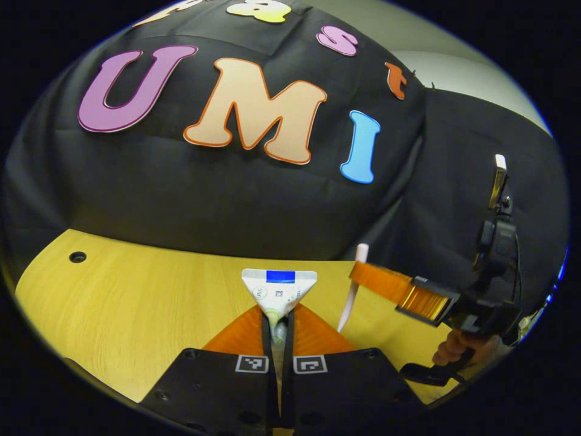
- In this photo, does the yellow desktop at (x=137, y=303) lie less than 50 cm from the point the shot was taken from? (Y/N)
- Y
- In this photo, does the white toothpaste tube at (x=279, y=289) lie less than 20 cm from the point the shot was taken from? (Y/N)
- Y
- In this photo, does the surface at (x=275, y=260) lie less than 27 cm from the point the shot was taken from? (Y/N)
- N
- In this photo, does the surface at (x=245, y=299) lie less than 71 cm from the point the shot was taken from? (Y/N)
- Y
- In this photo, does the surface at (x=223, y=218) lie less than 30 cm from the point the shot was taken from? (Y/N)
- N
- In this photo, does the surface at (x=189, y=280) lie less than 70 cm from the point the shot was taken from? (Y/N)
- Y
